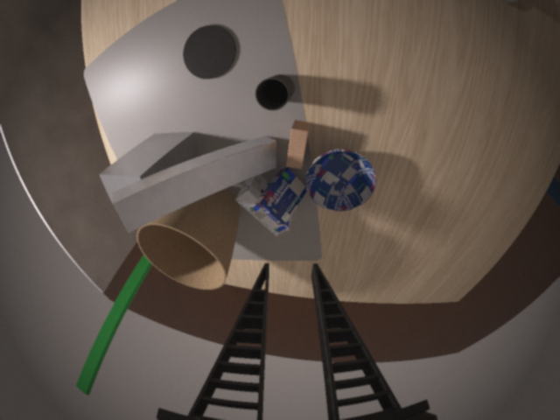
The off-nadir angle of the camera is 41 degrees.
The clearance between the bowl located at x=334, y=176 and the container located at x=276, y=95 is 8.7cm.
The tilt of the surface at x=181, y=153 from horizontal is 90 degrees.
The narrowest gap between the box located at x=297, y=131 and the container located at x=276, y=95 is 3.3cm.
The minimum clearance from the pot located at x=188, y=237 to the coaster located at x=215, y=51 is 18.8cm.
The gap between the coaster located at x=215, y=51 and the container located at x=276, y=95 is 6.1cm.
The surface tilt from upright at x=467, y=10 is 90 degrees.
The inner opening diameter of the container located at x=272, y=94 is 3.9cm.
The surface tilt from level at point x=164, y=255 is 84 degrees.
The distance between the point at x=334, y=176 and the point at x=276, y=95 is 16.0cm.
